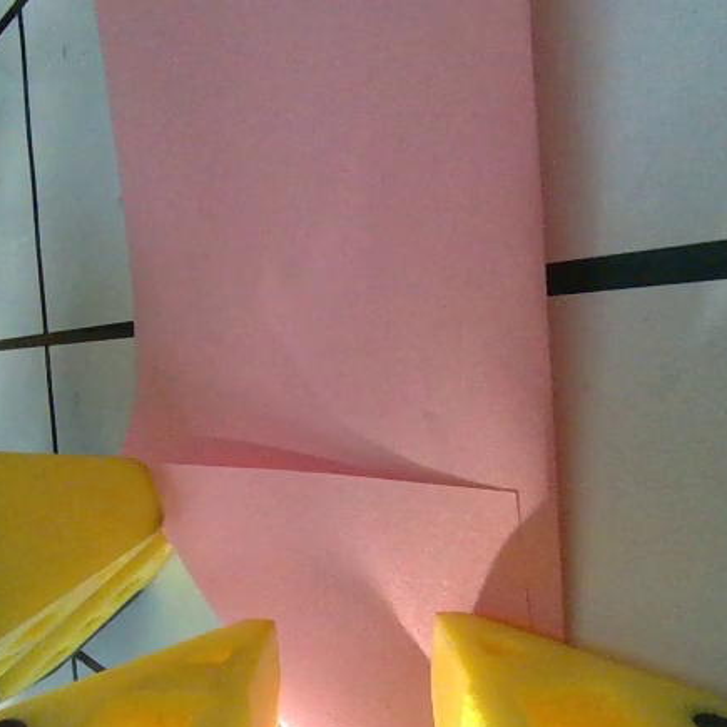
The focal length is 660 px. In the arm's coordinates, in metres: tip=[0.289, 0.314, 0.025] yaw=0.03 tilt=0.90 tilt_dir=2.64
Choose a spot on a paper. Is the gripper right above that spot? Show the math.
Paper: at (330, 171)
Where the gripper would land: (410, 628)
Error right in the picture ≈ -0.013 m
Error up in the picture ≈ 0.071 m
Picture right, in the arm's axes = (cos(yaw), sin(yaw)) = (cos(0.03), sin(0.03)) = (1.000, 0.030)
Picture up, in the arm's axes = (-sin(yaw), cos(yaw)) = (-0.030, 1.000)
Move = error right · picture right + error up · picture up = -0.013 · (1.000, 0.030) + 0.071 · (-0.030, 1.000) = (-0.015, 0.071) m
New position = tip + move = (0.289, 0.314) + (-0.015, 0.071) = (0.274, 0.385) m
Length of the move = √((-0.015)² + 0.071²) = 0.073 m
Lined up (within 0.02 m)? 0.073 ≥ 0.02, so no
